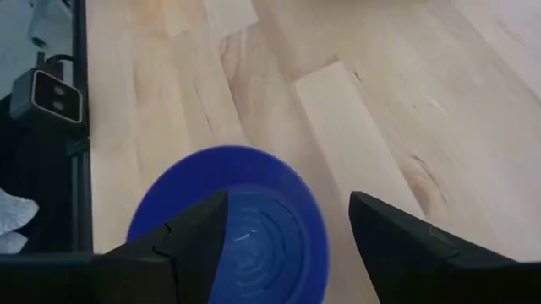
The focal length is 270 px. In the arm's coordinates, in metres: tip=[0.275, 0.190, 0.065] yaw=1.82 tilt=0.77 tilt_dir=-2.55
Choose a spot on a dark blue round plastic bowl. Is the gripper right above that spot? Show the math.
Dark blue round plastic bowl: at (273, 267)
Going straight down, the gripper lands at: (321, 222)
Gap right in the image ≈ -0.033 m
Gap up in the image ≈ -0.028 m
Image right, in the arm's axes = (cos(yaw), sin(yaw)) = (cos(1.82), sin(1.82)) = (-0.247, 0.969)
Image up, in the arm's axes = (-sin(yaw), cos(yaw)) = (-0.969, -0.247)
Move = gap right * image right + gap up * image up = -0.033 * (-0.247, 0.969) + (-0.028) * (-0.969, -0.247) = (0.035, -0.025) m
New position = tip + move = (0.275, 0.190) + (0.035, -0.025) = (0.310, 0.165) m
Length of the move = sqrt(0.035^2 + (-0.025)^2) = 0.043 m
Lined up (within 0.02 m)? 0.043 >= 0.02, so no
